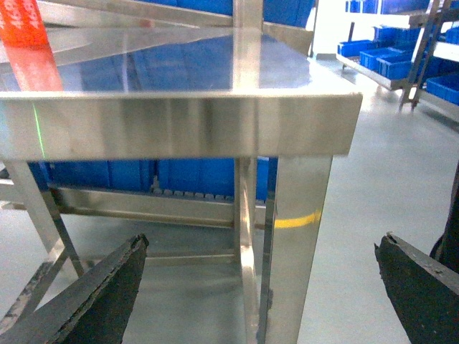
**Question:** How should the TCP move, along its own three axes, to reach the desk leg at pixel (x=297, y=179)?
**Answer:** Right: 36 mm, down: 36 mm, forward: 107 mm.

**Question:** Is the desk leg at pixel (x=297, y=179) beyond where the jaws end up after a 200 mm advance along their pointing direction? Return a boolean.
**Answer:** False

